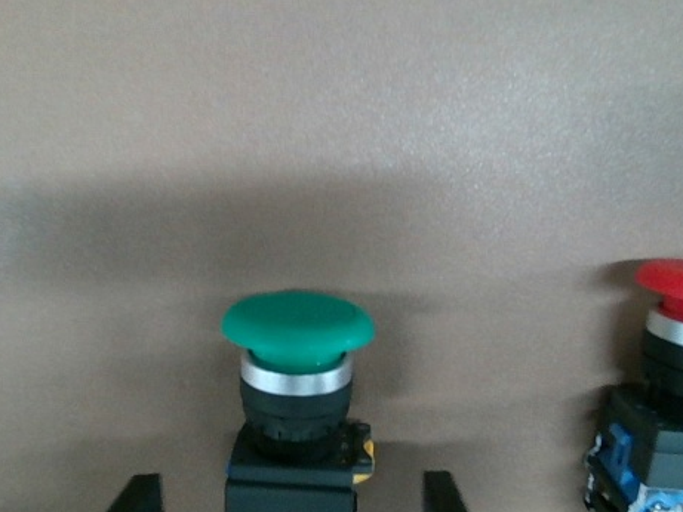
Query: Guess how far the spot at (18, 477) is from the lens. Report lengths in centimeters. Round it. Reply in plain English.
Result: The distance from the camera to the spot at (18, 477) comes out to 17 centimeters.
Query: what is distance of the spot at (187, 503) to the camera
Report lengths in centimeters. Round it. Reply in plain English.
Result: From the lens, the spot at (187, 503) is about 17 centimeters away.
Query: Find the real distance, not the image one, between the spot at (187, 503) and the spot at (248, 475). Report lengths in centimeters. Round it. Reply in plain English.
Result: Between the spot at (187, 503) and the spot at (248, 475), the distance is 4 centimeters.
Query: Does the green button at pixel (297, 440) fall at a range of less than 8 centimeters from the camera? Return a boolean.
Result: false
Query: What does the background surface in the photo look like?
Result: It is a plain, beige-brown surface with a slight sheen and soft shadows.
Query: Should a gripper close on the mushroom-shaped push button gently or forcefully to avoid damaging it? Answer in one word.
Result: Gently
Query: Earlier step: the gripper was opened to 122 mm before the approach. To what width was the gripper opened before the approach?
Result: 122 mm
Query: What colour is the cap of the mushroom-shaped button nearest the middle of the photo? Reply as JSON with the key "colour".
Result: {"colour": "green"}
